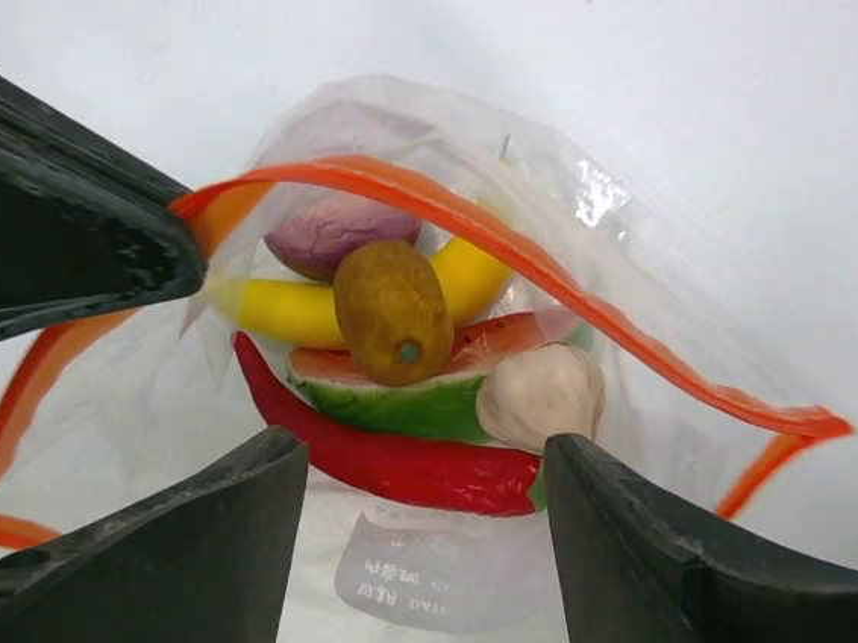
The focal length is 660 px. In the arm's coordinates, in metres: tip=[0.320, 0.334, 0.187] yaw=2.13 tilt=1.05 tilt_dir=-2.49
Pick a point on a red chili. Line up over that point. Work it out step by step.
Red chili: pixel (431, 473)
Where the gripper would land: (468, 456)
Error right in the image ≈ -0.014 m
Error up in the image ≈ -0.007 m
Image right, in the arm's axes = (cos(yaw), sin(yaw)) = (cos(2.13), sin(2.13)) = (-0.531, 0.848)
Image up, in the arm's axes = (-sin(yaw), cos(yaw)) = (-0.848, -0.531)
Move = error right · image right + error up · image up = -0.014 · (-0.531, 0.848) + (-0.007) · (-0.848, -0.531) = (0.013, -0.008) m
Target = tip + move = (0.320, 0.334) + (0.013, -0.008) = (0.333, 0.326) m
Length of the move = √(0.013² + (-0.008)²) = 0.015 m
Lined up already (within 0.02 m)? 0.015 < 0.02, so yes
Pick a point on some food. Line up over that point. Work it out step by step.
Food: pixel (350, 220)
Where the gripper would land: (468, 456)
Error right in the image ≈ -0.051 m
Error up in the image ≈ 0.101 m
Image right, in the arm's axes = (cos(yaw), sin(yaw)) = (cos(2.13), sin(2.13)) = (-0.531, 0.848)
Image up, in the arm's axes = (-sin(yaw), cos(yaw)) = (-0.848, -0.531)
Move = error right · image right + error up · image up = -0.051 · (-0.531, 0.848) + 0.101 · (-0.848, -0.531) = (-0.059, -0.097) m
Target = tip + move = (0.320, 0.334) + (-0.059, -0.097) = (0.261, 0.237) m
Length of the move = √((-0.059)² + (-0.097)²) = 0.114 m
Lined up already (within 0.02 m)? 0.114 ≥ 0.02, so no
